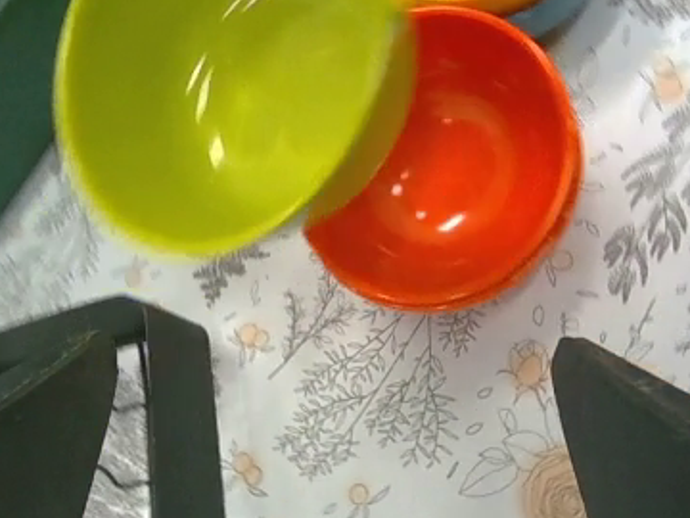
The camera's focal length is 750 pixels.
the red bowl at [460, 171] depth value: 0.313 m
